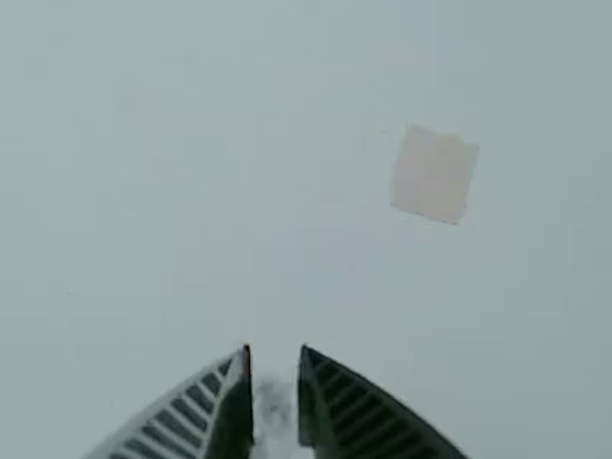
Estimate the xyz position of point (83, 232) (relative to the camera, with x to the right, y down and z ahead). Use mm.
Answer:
(-122, 2, 358)

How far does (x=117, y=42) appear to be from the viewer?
1.170 feet

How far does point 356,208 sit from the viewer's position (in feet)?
1.23

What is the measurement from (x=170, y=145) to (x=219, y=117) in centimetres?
3.1

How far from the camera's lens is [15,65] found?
35.1 centimetres

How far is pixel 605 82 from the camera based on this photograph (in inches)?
15.25

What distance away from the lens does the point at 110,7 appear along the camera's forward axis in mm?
355

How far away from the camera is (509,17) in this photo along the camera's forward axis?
0.38m

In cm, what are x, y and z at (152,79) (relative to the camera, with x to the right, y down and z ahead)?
(-8.4, -8.2, 35.9)

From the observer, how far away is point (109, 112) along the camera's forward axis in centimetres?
35.8

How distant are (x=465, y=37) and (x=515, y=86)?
0.136ft

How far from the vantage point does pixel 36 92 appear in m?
0.35

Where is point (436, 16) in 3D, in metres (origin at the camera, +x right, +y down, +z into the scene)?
(0.075, -0.122, 0.375)

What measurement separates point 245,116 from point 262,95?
0.01m

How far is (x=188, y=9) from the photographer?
36.0 cm

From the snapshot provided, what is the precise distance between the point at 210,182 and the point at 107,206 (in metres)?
0.06

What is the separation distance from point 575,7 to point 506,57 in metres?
0.05
